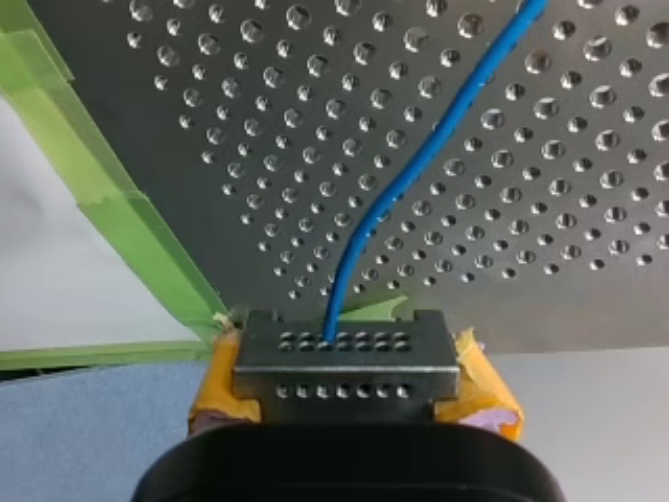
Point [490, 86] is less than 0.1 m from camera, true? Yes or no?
No
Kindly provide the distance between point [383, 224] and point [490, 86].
~0.089 m
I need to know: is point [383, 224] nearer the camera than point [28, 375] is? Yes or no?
Yes
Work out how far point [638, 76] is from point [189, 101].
~0.180 m
